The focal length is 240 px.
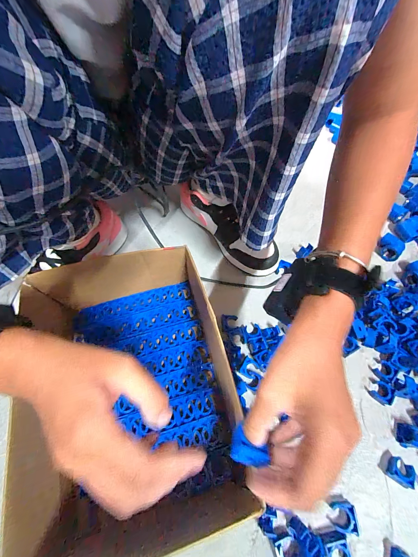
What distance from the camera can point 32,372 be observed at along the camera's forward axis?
6.62 inches

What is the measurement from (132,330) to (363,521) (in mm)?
391

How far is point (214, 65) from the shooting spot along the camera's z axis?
0.512 feet

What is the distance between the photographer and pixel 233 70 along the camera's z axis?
0.154m

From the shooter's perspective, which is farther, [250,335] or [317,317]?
[250,335]

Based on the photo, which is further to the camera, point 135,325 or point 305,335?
point 135,325

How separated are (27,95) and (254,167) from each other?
0.204 meters

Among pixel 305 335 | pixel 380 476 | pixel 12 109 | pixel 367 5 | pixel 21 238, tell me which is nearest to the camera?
pixel 367 5

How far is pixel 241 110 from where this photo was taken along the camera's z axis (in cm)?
17.3

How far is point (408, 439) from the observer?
0.325 meters

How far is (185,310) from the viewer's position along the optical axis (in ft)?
1.322

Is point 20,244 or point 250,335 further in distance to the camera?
point 250,335

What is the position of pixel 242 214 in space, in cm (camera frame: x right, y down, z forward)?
(4.6, -8.8, 32.8)

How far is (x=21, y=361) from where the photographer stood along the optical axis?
169mm

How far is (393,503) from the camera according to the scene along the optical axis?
0.302 meters

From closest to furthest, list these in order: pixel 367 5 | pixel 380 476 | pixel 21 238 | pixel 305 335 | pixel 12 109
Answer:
pixel 367 5, pixel 12 109, pixel 305 335, pixel 21 238, pixel 380 476

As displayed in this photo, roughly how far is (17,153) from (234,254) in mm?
335

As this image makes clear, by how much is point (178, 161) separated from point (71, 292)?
249mm

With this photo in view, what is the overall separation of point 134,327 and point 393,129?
0.394m

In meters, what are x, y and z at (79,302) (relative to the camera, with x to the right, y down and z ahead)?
(-0.208, 0.039, 0.387)

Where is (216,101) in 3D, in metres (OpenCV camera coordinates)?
(0.006, -0.131, 0.178)

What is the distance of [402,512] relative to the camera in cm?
29.7

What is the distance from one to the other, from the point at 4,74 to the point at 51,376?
0.177 m
